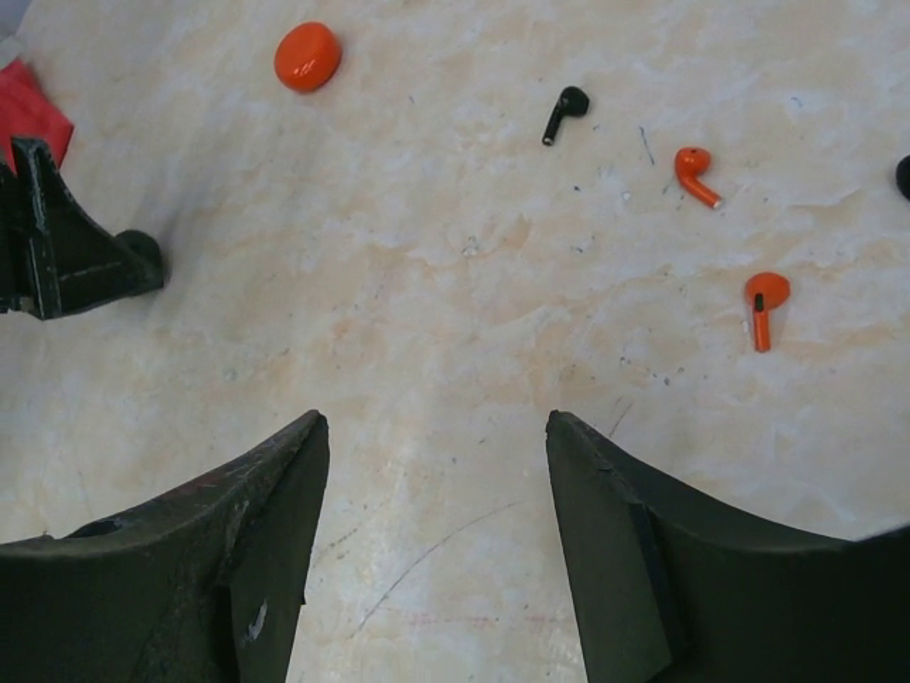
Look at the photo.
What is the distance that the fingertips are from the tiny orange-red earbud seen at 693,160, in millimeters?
Roughly 184 millimetres.
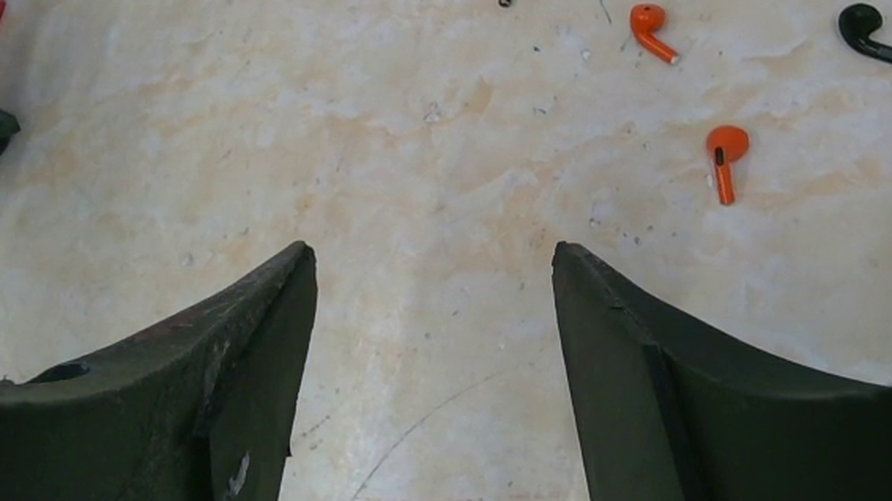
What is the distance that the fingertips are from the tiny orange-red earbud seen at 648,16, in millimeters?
Roughly 185 millimetres.
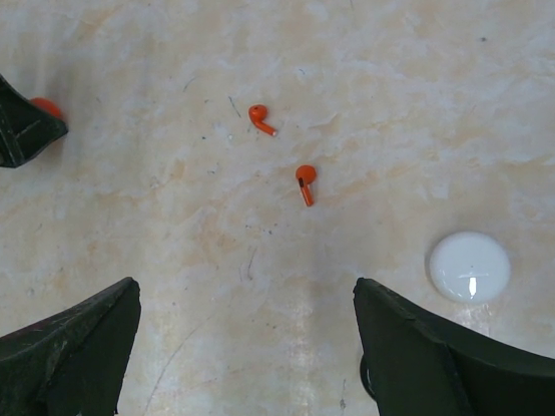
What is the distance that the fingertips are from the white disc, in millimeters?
Roughly 180 millimetres.
